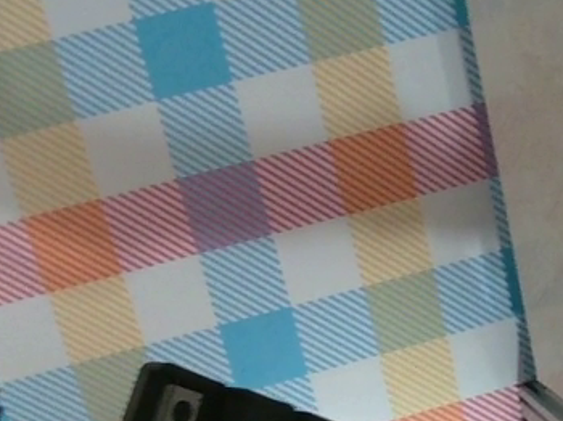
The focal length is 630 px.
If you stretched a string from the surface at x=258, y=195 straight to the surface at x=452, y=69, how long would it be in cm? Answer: 26.3 centimeters
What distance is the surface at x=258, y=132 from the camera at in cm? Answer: 71.3 centimeters
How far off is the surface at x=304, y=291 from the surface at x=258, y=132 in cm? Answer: 18.9 centimeters
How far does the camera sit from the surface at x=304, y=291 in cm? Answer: 73.2 centimeters
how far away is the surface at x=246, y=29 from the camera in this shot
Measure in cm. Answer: 70.3 centimeters
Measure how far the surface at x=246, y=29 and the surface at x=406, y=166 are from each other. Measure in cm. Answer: 23.3 centimeters
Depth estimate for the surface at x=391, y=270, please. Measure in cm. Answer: 73.7 centimeters
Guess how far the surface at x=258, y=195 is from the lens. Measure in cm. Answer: 71.8 centimeters
